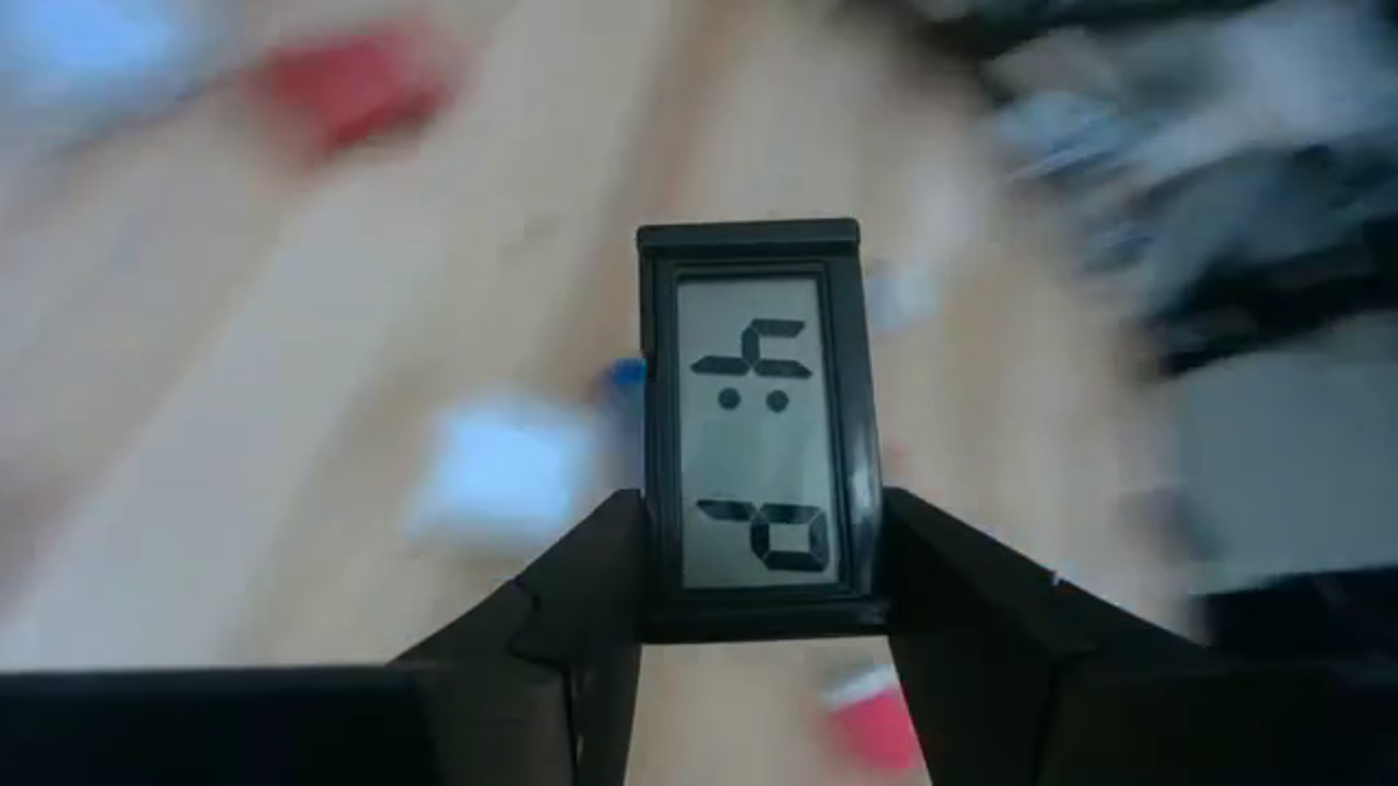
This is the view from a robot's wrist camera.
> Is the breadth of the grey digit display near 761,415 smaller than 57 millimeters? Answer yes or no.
Yes.
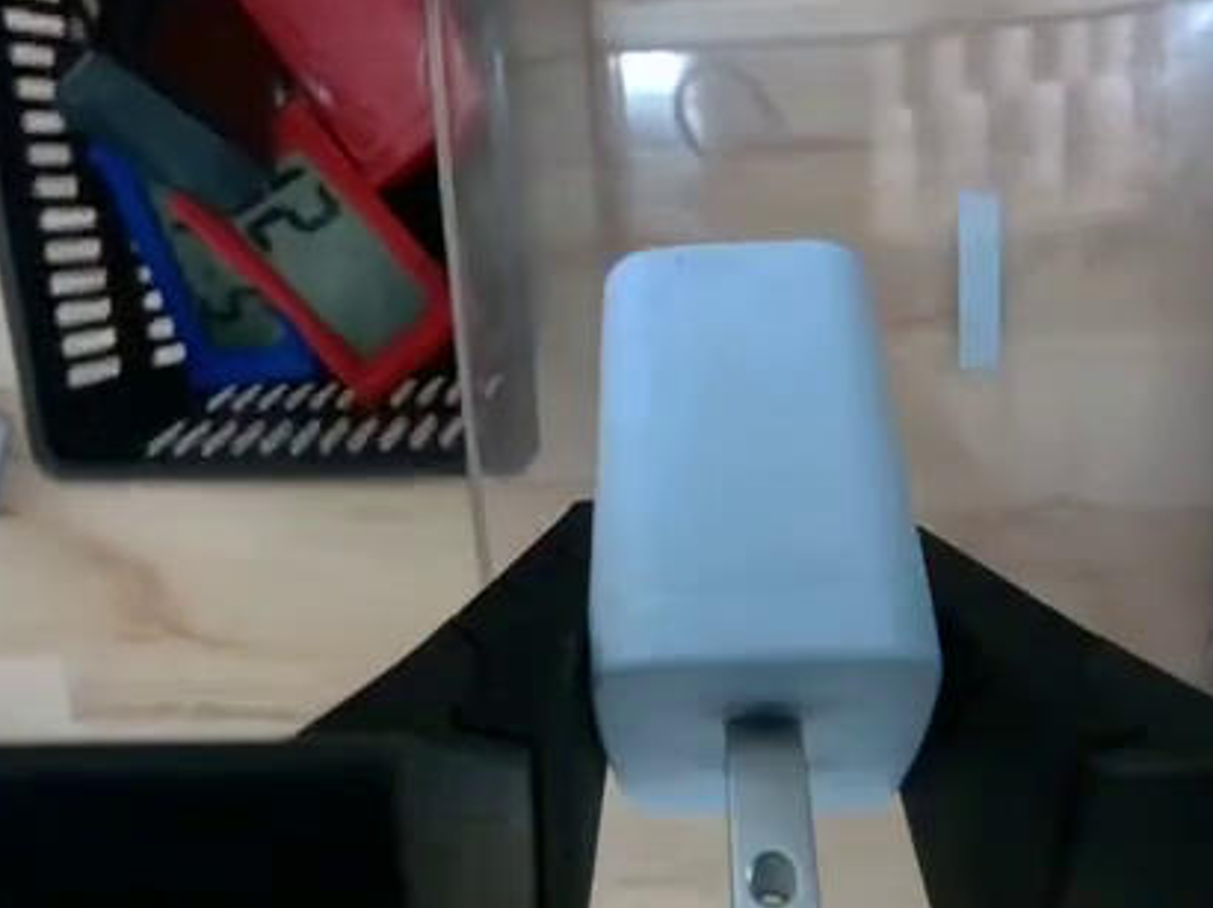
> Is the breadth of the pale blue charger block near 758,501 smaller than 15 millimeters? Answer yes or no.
No.
